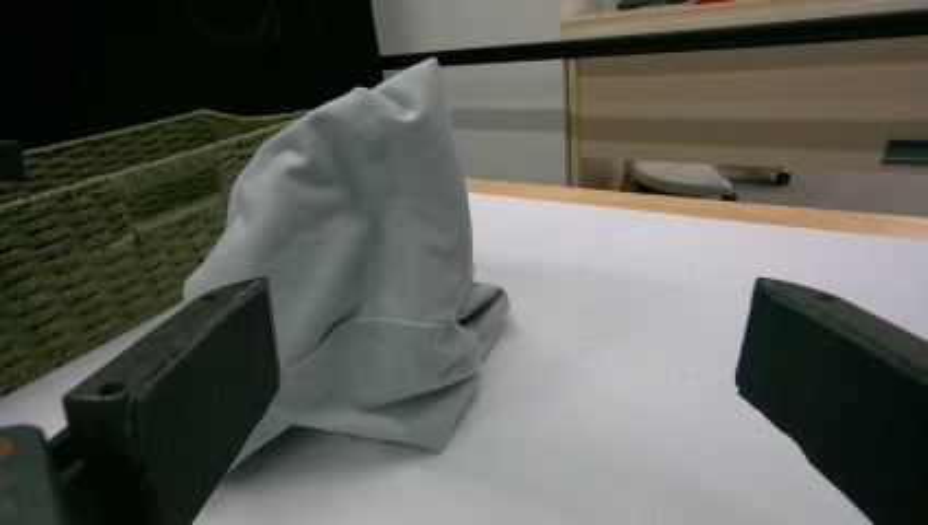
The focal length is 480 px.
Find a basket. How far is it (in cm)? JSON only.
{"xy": [114, 213], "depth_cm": 37.0}
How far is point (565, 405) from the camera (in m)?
0.259
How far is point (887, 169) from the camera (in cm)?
111.2
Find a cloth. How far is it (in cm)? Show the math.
Pixel: (349, 219)
Endpoints: (294, 123), (387, 438)
Apparent size = sqrt((387 - 294)^2 + (438 - 123)^2) = 328 px
Real size ≈ 16.4 cm
Depth = focal length * real size / apparent size = 480 * 16.4 / 328 = 24.0 cm
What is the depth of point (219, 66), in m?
1.438
